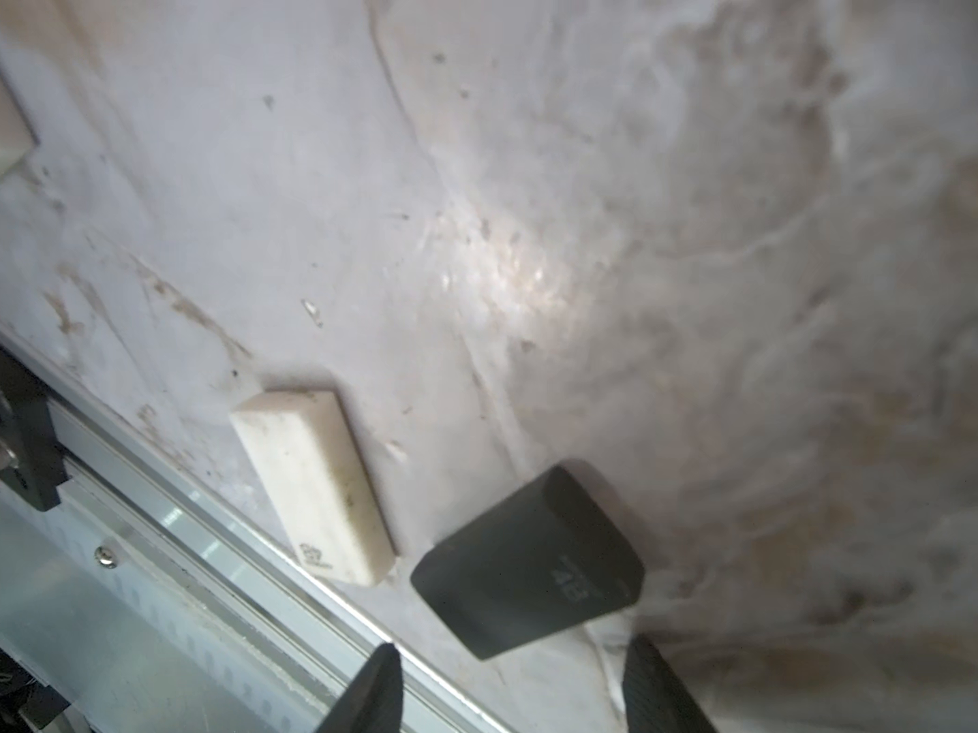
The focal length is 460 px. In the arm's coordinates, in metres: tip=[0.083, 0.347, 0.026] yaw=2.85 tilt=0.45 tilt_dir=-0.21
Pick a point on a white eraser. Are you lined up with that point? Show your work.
White eraser: pixel (290, 427)
Where the gripper would land: (520, 662)
Offset right in the image: about -0.051 m
Offset up in the image: about 0.041 m
Image right, in the arm's axes = (cos(yaw), sin(yaw)) = (cos(2.85), sin(2.85)) = (-0.958, 0.287)
Image up, in the arm's axes = (-sin(yaw), cos(yaw)) = (-0.287, -0.958)
Move = offset right * image right + offset up * image up = -0.051 * (-0.958, 0.287) + 0.041 * (-0.287, -0.958) = (0.037, -0.054) m
New position = tip + move = (0.083, 0.347) + (0.037, -0.054) = (0.120, 0.293) m
Length of the move = sqrt(0.037^2 + (-0.054)^2) = 0.065 m
Lined up (within 0.02 m)? 0.065 >= 0.02, so no
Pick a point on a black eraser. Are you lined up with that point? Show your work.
Black eraser: pixel (540, 566)
Where the gripper would land: (520, 662)
Offset right in the image: about 0.004 m
Offset up in the image: about 0.028 m
Image right, in the arm's axes = (cos(yaw), sin(yaw)) = (cos(2.85), sin(2.85)) = (-0.958, 0.287)
Image up, in the arm's axes = (-sin(yaw), cos(yaw)) = (-0.287, -0.958)
Move = offset right * image right + offset up * image up = 0.004 * (-0.958, 0.287) + 0.028 * (-0.287, -0.958) = (-0.012, -0.026) m
New position = tip + move = (0.083, 0.347) + (-0.012, -0.026) = (0.071, 0.321) m
Length of the move = sqrt((-0.012)^2 + (-0.026)^2) = 0.029 m
Lined up (within 0.02 m)? 0.029 >= 0.02, so no
